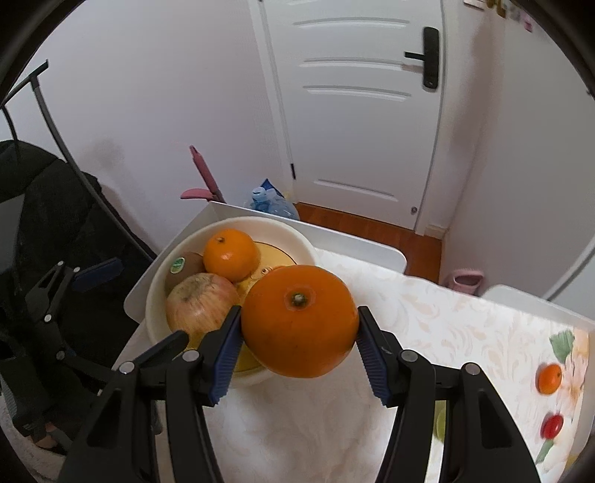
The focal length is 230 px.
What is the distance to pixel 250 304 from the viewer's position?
0.332ft

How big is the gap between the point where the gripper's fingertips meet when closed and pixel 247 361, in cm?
10.3

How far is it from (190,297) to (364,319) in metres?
0.138

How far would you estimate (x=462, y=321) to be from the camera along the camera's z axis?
0.186 m

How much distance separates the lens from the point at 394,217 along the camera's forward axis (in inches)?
48.13

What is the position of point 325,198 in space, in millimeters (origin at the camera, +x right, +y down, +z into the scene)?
(167, -334, 1363)

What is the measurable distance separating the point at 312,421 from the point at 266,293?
0.141m

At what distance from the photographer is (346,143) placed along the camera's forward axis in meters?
1.007

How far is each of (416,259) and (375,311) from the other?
41.50 inches

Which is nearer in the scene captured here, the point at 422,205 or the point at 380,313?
the point at 380,313

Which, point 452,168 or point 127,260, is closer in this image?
point 127,260

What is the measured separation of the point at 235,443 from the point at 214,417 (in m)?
0.033

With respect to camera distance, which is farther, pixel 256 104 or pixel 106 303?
pixel 256 104

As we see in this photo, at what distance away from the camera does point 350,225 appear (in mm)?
1318

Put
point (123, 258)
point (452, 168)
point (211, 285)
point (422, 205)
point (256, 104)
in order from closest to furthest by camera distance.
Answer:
point (211, 285) → point (123, 258) → point (452, 168) → point (256, 104) → point (422, 205)

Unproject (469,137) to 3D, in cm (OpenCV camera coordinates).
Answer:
(71.9, -48.4, 66.0)

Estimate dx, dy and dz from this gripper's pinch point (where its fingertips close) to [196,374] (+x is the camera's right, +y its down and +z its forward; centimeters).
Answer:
(-3.7, 0.7, -6.1)

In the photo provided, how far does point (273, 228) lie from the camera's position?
265 mm

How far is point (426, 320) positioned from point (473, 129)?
3.051 ft

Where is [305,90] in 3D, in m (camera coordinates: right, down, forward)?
(0.034, -0.755, 0.862)

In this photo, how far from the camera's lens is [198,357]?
73mm

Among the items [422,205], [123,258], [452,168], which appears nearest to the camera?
[123,258]

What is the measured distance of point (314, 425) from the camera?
0.154m

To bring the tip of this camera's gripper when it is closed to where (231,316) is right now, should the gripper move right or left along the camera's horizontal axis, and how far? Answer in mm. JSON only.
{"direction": "left", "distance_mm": 33}

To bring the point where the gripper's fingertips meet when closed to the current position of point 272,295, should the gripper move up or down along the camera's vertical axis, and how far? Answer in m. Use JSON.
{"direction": "up", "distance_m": 0.018}

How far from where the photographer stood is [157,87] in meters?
0.469

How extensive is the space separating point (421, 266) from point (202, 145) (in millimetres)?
1166
